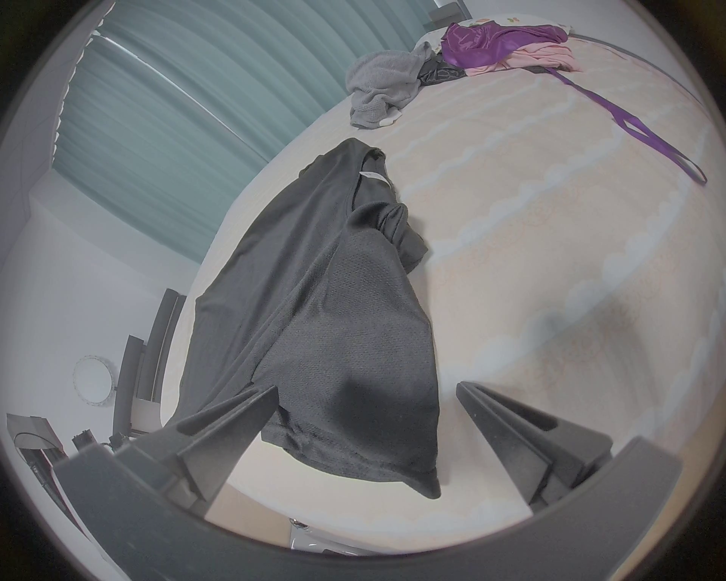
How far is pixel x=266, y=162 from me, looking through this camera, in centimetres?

131.7 cm

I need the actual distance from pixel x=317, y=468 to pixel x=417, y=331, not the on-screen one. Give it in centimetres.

11.7 cm

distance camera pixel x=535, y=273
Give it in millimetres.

87 mm

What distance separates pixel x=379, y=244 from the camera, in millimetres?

119 mm

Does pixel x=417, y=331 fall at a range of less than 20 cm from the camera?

yes

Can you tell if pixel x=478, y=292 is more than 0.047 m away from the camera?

yes

